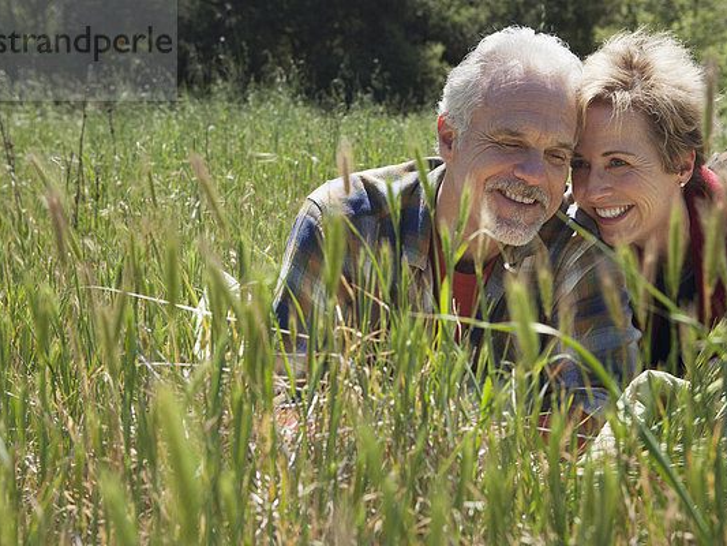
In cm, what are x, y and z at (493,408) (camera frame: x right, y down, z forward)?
(20, 21, 124)

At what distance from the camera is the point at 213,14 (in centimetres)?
1936

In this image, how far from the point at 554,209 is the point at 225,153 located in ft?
10.1

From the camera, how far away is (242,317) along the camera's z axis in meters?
1.00

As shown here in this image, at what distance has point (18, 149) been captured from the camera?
704 cm

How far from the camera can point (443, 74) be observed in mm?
18964

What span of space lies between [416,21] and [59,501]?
68.6 ft

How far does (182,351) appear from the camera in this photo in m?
1.96

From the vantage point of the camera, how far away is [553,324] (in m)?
2.61

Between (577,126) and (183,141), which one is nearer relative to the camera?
(577,126)

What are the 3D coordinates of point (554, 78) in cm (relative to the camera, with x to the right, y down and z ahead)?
(61, -62, 257)

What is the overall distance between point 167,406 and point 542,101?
2076 millimetres

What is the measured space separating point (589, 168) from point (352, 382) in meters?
1.48

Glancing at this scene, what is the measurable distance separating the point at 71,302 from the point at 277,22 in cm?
1890

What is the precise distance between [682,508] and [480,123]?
64.5 inches

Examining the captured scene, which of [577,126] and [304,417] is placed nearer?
[304,417]

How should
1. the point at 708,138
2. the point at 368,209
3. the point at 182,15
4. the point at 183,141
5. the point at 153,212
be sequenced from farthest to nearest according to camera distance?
the point at 182,15
the point at 183,141
the point at 368,209
the point at 153,212
the point at 708,138

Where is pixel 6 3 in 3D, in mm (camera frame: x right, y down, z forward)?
(-8511, -6418, 19326)

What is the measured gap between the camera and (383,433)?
1.31 meters

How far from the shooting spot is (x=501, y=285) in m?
2.63

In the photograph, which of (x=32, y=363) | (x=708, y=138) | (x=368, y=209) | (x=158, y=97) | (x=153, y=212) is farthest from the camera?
(x=158, y=97)

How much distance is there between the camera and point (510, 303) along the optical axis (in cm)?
85
